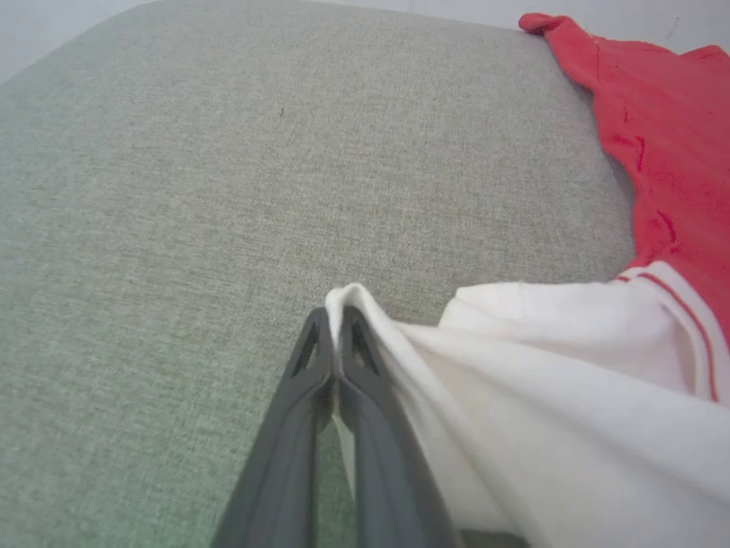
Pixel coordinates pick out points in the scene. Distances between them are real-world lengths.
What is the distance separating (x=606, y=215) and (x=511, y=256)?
4.7 centimetres

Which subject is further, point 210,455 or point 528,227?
point 528,227

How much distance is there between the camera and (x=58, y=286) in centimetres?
11.9

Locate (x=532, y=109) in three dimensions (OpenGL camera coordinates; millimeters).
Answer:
(88, 87, -198)

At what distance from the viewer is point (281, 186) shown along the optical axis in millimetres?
154

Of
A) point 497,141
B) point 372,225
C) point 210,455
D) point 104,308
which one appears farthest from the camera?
point 497,141

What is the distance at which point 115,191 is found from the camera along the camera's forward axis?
146mm

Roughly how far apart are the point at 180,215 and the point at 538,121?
176mm

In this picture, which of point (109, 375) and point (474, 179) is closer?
point (109, 375)

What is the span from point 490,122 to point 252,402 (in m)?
0.169

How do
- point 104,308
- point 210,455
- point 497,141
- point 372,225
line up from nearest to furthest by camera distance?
point 210,455 < point 104,308 < point 372,225 < point 497,141

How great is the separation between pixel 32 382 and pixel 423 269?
124 mm

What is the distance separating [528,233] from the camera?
144 mm

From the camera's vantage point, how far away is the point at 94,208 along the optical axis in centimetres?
14.0

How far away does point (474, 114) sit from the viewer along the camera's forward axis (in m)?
0.192

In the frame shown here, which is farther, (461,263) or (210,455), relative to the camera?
(461,263)

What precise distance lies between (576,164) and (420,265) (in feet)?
0.314

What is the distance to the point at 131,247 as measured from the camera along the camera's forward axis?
13.1 centimetres

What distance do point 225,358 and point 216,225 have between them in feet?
0.181

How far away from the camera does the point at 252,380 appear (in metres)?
0.105

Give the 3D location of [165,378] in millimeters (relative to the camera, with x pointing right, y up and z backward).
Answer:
(-57, -30, -105)

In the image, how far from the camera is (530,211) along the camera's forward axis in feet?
0.495

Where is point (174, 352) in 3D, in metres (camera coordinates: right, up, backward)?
(-0.057, -0.023, -0.109)
